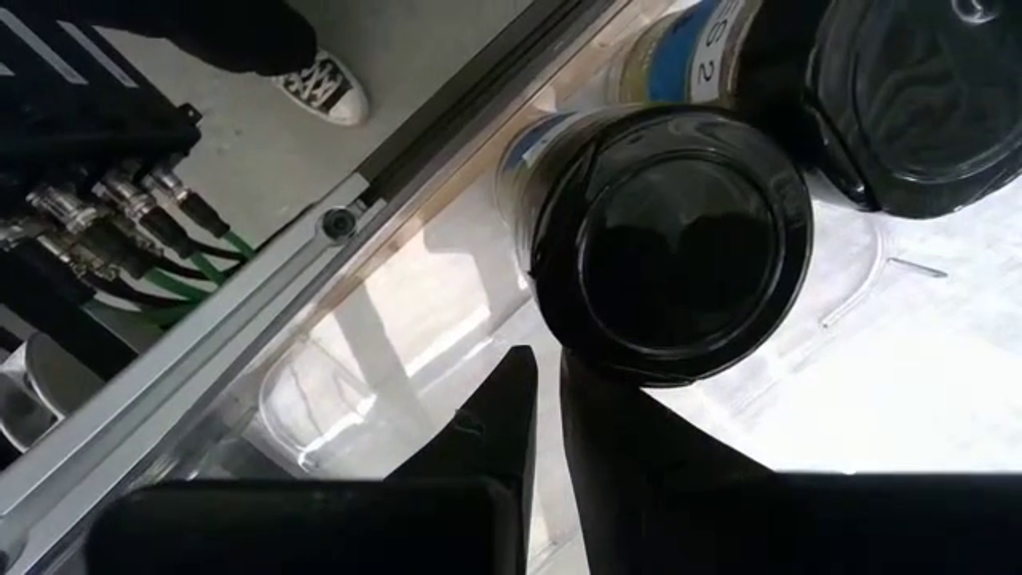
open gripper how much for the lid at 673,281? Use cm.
Close to 4.3 centimetres.

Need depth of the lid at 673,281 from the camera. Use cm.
Around 8.1 centimetres.

